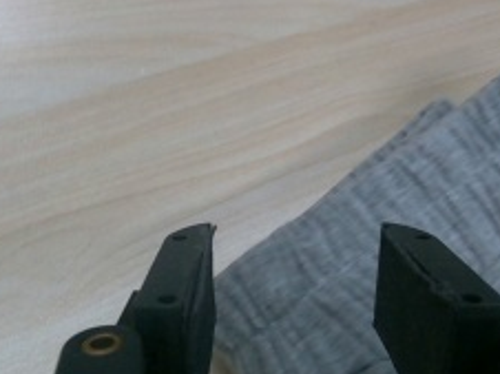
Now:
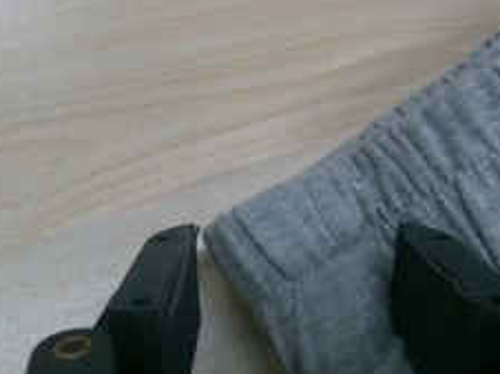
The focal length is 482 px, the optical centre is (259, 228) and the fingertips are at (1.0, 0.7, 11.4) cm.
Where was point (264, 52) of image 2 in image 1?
[243, 134]
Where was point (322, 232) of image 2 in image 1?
[307, 268]
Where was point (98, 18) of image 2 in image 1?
[109, 121]
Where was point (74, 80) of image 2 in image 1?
[95, 176]
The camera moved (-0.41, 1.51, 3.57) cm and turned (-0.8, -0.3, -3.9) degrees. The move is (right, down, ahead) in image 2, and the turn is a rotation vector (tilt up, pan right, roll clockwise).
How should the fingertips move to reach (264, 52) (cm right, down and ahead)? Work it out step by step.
Same point in image 1: (243, 134)
Lens distortion: small
With the camera's turn undone = (243, 134) rotated by (0.8, 0.3, 3.9) degrees = (252, 126)
Parallax in y = 126 − 52 = 74 px
Pixels from centre = 126 − 228 = -102 px
Depth = (focal length × move down − pixels from centre × move ahead) ÷ parallax = (482 × 1.51 − (-102) × 3.57) ÷ 74 = (727.82 − (-364.14)) ÷ 74 = 1091.96 ÷ 74 = 14.8 cm
Right of the camera = (x − centre x) × depth ÷ focal length = (264 − 259) × 14.8 ÷ 482 = 0.2 cm
Down from the camera = (y − centre y) × depth ÷ focal length = (52 − 228) × 14.8 ÷ 482 = -5.4 cm
From the fingertips = (right, down, depth) − fingertips = (0.2, -5.4, 14.8) − (1.0, 0.7, 11.4) = (-0.8, -6.1, 3.4) cm
Would the fingertips close on that exact spot? no
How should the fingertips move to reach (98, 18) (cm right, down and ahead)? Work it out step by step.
Same point in image 1: (109, 121)
Lens distortion: small
With the camera's turn undone = (109, 121) rotated by (0.8, 0.3, 3.9) degrees = (119, 104)
Parallax in y = 104 − 18 = 86 px
Pixels from centre = 104 − 228 = -124 px
Depth = (focal length × move down − pixels from centre × move ahead) ÷ parallax = (482 × 1.51 − (-124) × 3.57) ÷ 86 = (727.82 − (-442.68)) ÷ 86 = 1170.5 ÷ 86 = 13.6 cm
Right of the camera = (x − centre x) × depth ÷ focal length = (98 − 259) × 13.6 ÷ 482 = -4.5 cm
Down from the camera = (y − centre y) × depth ÷ focal length = (18 − 228) × 13.6 ÷ 482 = -5.9 cm
From the fingertips = (right, down, depth) − fingertips = (-4.5, -5.9, 13.6) − (1.0, 0.7, 11.4) = (-5.5, -6.6, 2.2) cm
Would the fingertips close on that exact spot? no
